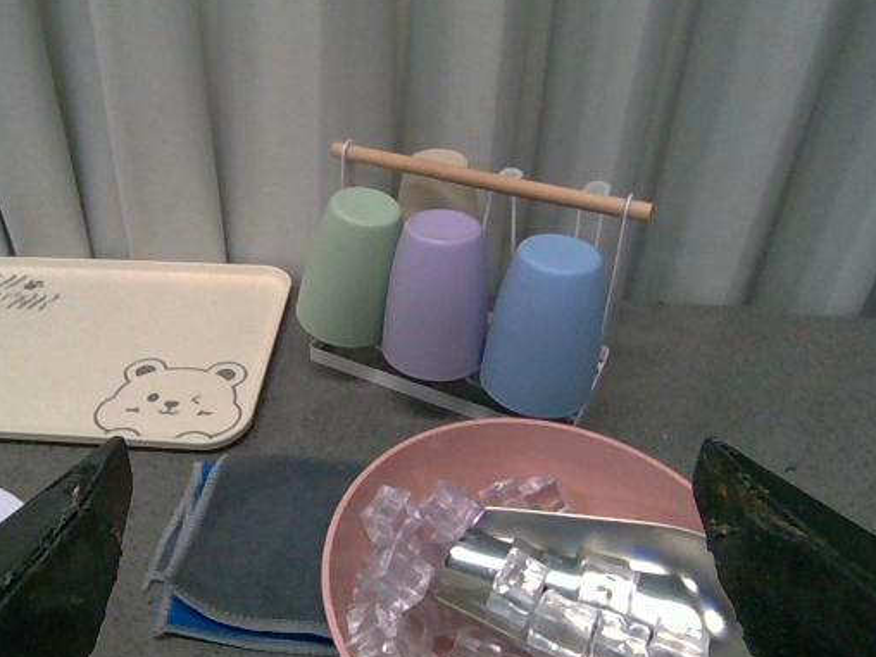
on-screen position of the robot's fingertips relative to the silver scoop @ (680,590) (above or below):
above
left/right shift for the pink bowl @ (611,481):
right 14 centimeters
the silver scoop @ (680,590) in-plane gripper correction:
right 14 centimeters, down 18 centimeters
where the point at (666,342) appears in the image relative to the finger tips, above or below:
above
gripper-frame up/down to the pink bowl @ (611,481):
down 20 centimeters
